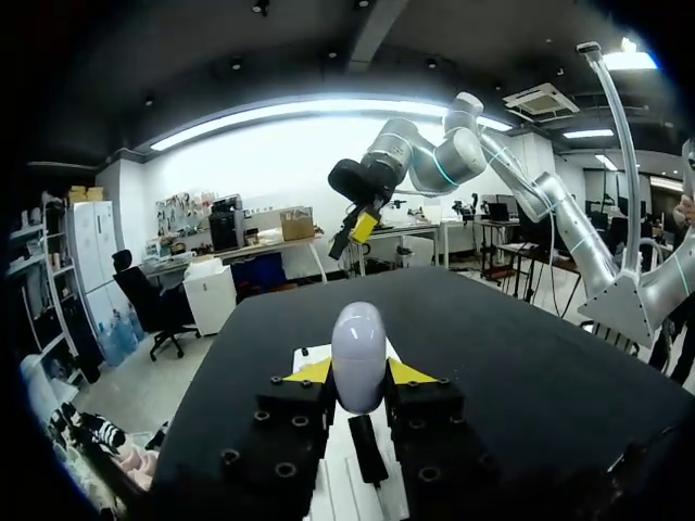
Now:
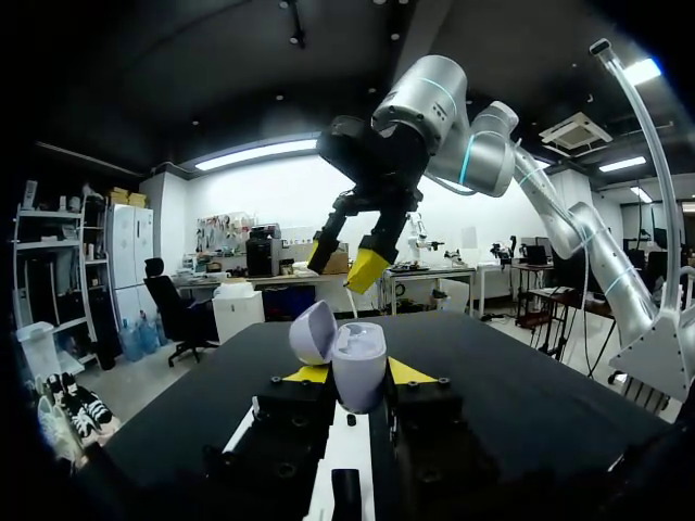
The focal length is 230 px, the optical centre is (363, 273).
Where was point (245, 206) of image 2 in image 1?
[204, 182]
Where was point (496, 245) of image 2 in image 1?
[458, 202]
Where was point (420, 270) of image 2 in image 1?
[384, 229]
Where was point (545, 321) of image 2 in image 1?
[511, 274]
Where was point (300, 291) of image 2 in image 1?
[267, 259]
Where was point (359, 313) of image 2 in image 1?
[328, 275]
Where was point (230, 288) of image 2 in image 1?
[200, 267]
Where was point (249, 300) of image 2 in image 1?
[219, 276]
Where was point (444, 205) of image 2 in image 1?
hidden
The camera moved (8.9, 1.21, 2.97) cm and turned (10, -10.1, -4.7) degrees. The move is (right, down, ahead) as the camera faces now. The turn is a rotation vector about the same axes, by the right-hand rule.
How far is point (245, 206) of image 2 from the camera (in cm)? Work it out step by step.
Same point in image 1: (204, 182)
Lens distortion: too large to triangulate
Depth by eye ~ 300.7 cm
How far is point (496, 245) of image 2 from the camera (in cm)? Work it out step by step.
Same point in image 1: (458, 202)
Lens distortion: too large to triangulate
Depth by eye ~ 275.1 cm
